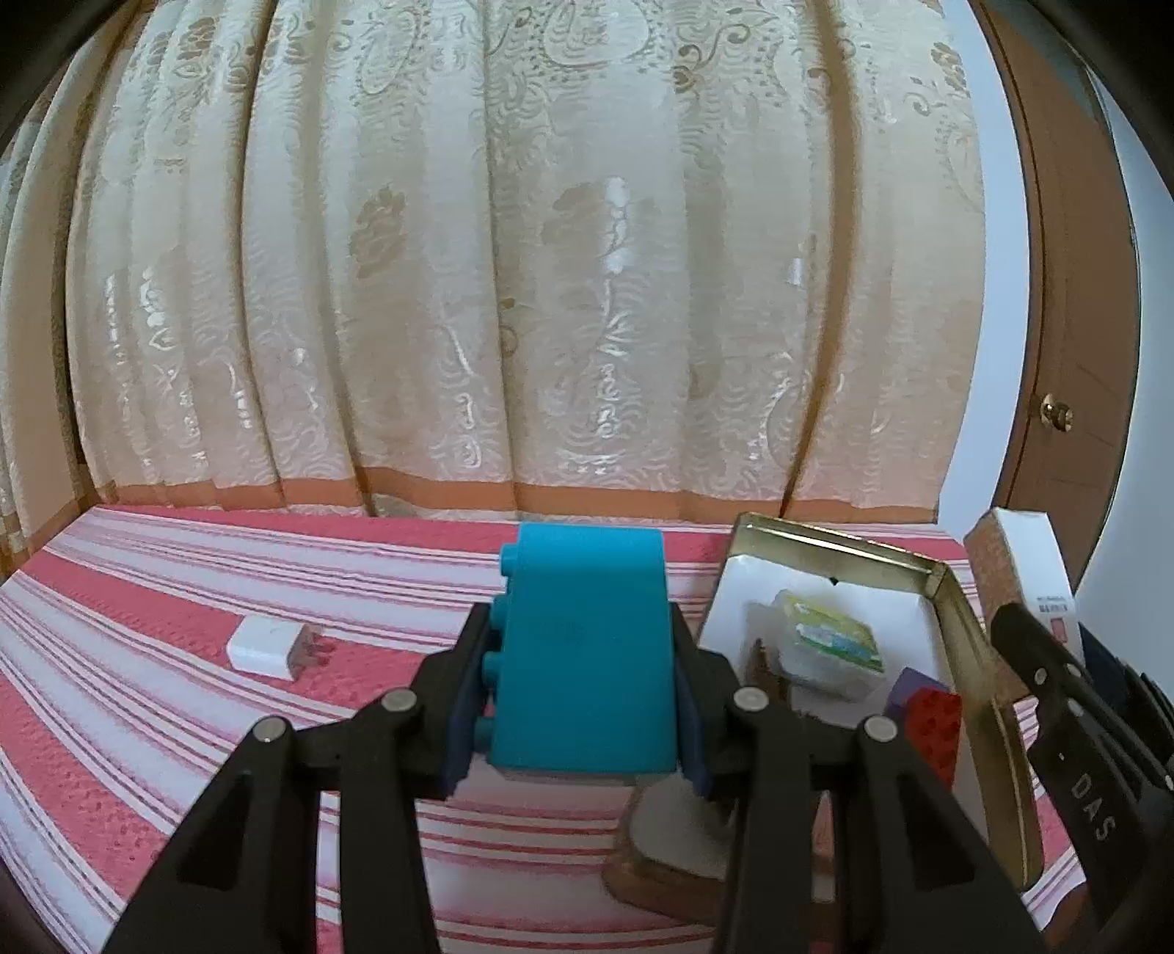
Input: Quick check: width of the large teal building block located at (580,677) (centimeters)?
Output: 3.8 centimeters.
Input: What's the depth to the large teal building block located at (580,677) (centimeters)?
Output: 9.0 centimeters.
